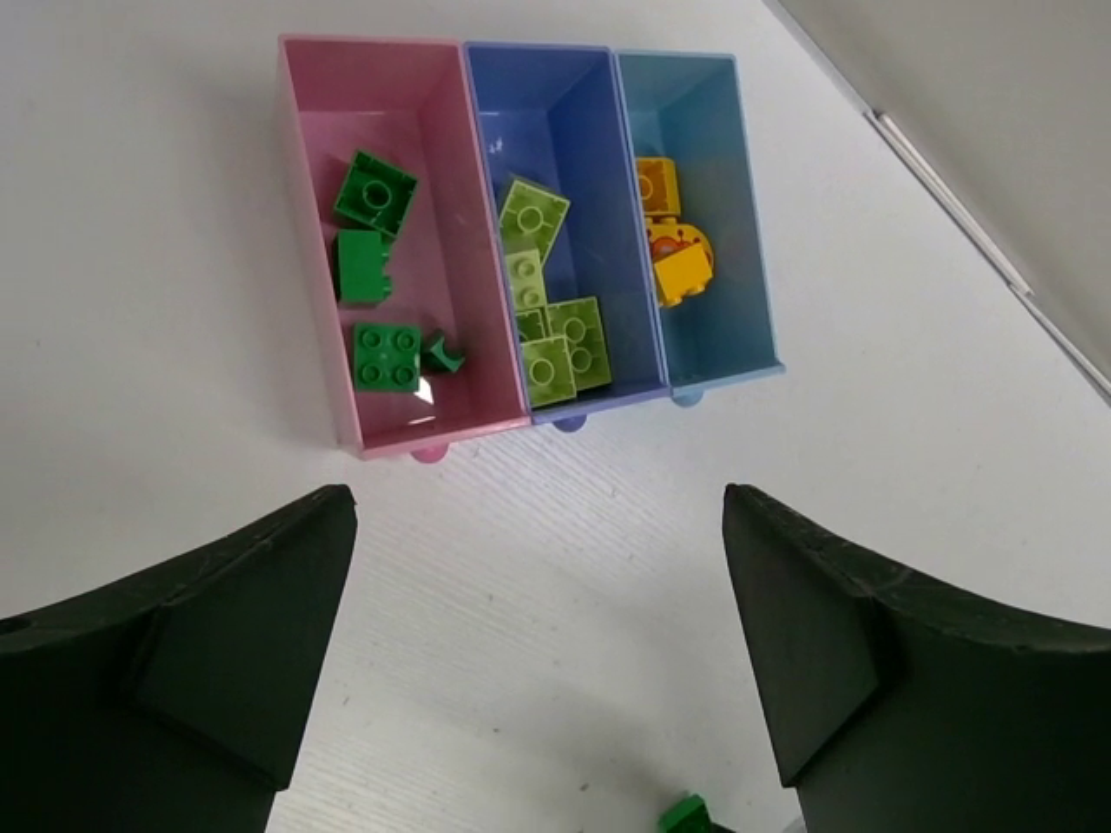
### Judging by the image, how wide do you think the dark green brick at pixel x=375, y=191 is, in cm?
3.1 cm

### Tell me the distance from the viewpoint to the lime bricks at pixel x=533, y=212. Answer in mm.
351 mm

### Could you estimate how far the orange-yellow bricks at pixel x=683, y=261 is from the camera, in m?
0.342 m

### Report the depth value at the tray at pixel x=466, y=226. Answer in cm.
31.6 cm

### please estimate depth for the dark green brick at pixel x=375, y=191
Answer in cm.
32.2 cm

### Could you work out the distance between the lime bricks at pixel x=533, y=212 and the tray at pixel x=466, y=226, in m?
0.049 m

